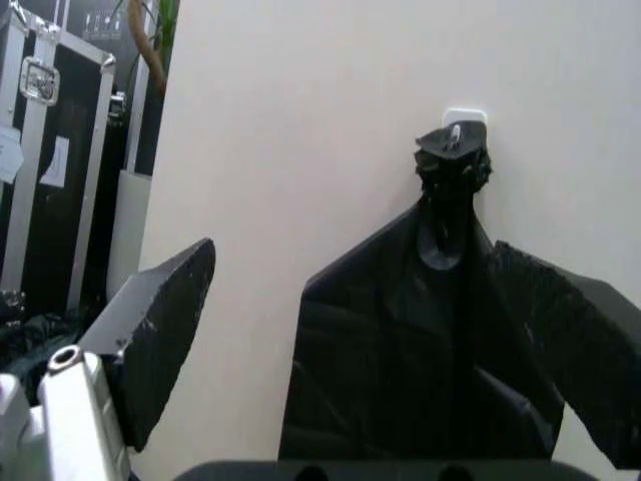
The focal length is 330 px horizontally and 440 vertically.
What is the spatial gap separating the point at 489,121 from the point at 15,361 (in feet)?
3.528

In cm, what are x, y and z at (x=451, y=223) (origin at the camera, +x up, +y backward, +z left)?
(1.5, -36.5, -15.2)

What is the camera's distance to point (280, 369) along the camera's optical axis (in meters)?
0.502

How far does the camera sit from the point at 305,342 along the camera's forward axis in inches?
15.80

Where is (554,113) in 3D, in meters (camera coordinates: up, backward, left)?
(0.103, -0.342, -0.255)

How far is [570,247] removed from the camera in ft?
1.076

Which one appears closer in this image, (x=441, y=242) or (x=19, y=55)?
(x=441, y=242)

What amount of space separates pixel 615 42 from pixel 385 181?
0.829ft

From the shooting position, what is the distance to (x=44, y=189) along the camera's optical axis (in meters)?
0.904

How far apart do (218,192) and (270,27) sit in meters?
0.234

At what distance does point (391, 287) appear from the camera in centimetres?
39.7

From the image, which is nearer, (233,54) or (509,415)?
(509,415)

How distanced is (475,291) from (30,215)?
1.106 meters

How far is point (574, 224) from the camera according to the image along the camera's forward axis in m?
0.327

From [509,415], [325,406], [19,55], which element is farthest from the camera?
[19,55]

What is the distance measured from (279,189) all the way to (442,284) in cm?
27.2

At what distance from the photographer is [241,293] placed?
550mm

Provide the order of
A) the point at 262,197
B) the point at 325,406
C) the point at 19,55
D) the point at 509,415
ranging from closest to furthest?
the point at 509,415 < the point at 325,406 < the point at 262,197 < the point at 19,55

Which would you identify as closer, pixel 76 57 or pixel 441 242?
pixel 441 242

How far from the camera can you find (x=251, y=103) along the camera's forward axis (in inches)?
22.31

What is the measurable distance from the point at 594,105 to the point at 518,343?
0.655ft

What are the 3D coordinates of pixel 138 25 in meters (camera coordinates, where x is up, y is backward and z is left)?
(0.536, -1.065, 0.587)

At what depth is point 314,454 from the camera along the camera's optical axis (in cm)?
40.2
